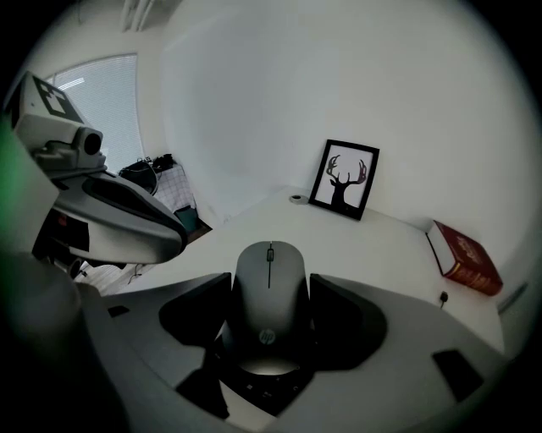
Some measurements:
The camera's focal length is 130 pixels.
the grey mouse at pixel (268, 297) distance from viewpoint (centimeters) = 7.9
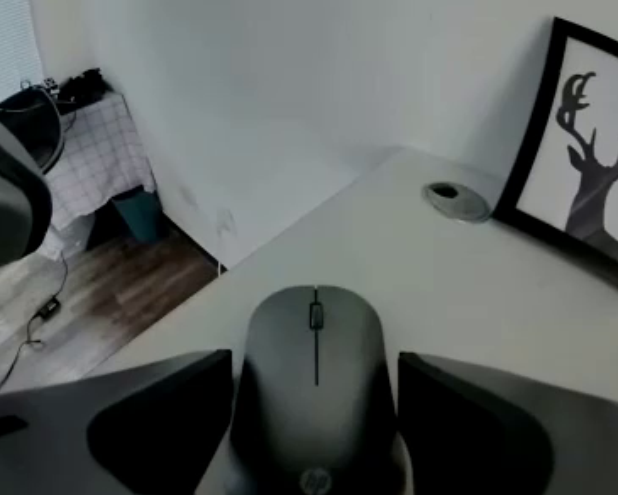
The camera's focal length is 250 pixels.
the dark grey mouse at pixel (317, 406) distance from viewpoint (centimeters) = 8.0
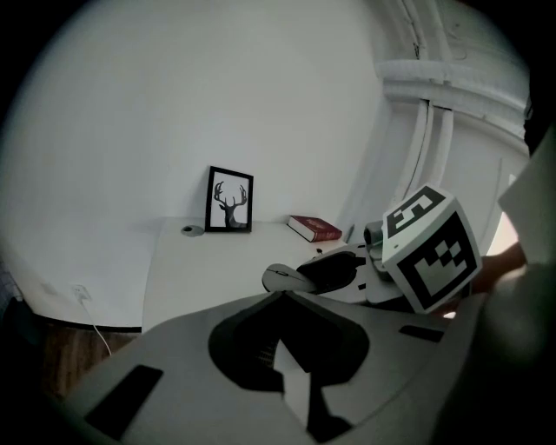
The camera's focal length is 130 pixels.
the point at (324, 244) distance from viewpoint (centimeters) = 55.9
